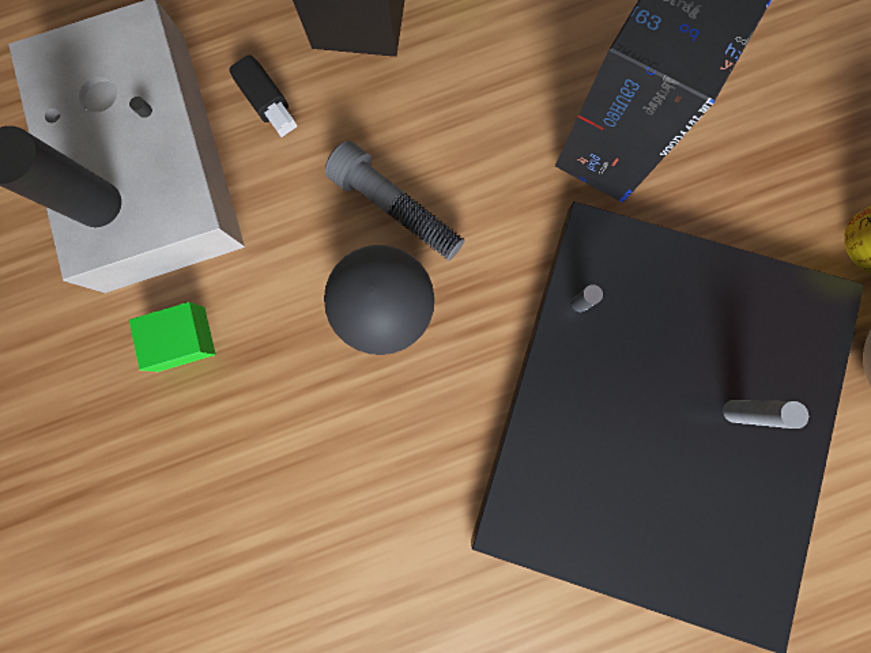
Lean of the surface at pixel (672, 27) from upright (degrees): 90
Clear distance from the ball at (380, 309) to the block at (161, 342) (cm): 7.3
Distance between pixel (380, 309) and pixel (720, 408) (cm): 18.4
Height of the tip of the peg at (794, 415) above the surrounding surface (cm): 4.6
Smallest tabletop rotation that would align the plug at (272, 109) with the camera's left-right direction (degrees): 54
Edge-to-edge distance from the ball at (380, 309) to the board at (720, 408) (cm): 5.6
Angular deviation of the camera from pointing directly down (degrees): 8
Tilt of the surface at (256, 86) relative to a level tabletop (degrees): 0
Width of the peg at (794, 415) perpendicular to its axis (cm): 1.2
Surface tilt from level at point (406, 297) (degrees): 35
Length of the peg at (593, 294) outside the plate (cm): 2.5
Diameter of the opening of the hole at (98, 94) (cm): 2.1
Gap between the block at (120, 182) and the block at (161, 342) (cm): 2.6
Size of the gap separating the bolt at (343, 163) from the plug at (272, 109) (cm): 3.7
